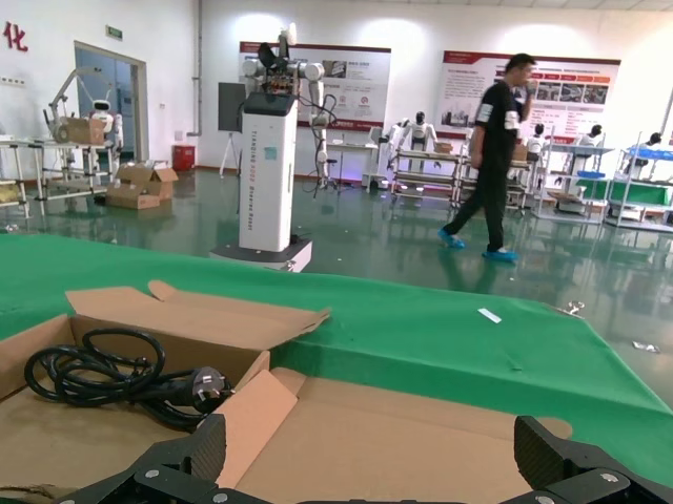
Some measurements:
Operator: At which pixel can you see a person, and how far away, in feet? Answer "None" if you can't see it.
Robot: (492, 158), 10.6 feet
